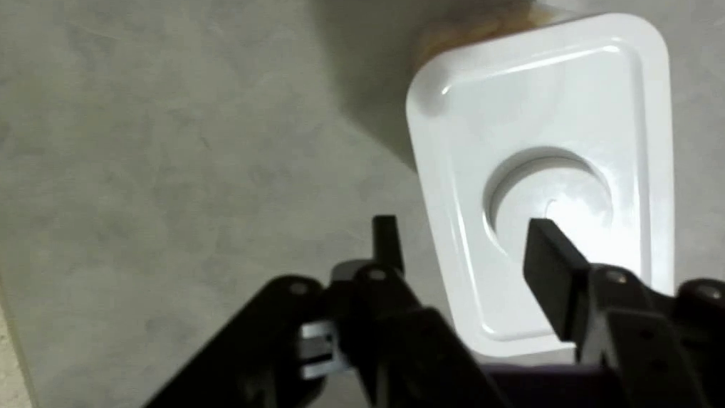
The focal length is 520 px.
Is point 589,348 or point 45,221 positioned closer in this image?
point 589,348

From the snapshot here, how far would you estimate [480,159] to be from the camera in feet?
0.766

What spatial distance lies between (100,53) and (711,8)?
437 mm

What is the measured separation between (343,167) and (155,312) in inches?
9.40

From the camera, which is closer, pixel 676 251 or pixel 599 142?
pixel 599 142

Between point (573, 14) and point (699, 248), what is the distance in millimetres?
219

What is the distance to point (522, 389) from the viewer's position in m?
0.091

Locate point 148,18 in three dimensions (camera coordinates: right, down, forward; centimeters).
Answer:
(-15.7, -13.7, 38.4)

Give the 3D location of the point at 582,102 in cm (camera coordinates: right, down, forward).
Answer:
(9.3, -4.3, 21.8)

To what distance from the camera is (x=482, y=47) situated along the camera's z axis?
0.210 meters

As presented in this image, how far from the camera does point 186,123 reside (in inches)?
16.41

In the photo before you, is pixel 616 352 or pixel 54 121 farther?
pixel 54 121

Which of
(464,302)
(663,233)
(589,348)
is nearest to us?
(589,348)

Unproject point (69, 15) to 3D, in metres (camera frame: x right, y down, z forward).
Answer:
(-0.217, -0.140, 0.390)

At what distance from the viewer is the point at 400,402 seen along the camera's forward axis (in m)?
0.090

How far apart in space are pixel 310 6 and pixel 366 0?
0.133 ft

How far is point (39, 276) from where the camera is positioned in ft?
1.639

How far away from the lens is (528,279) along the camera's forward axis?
0.167 metres

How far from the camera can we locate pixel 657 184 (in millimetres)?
230

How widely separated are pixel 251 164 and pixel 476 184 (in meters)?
0.236

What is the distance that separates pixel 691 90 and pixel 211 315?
0.439m

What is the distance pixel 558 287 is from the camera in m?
0.141

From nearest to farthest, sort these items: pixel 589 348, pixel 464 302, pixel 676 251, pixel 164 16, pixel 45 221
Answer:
pixel 589 348
pixel 464 302
pixel 164 16
pixel 676 251
pixel 45 221
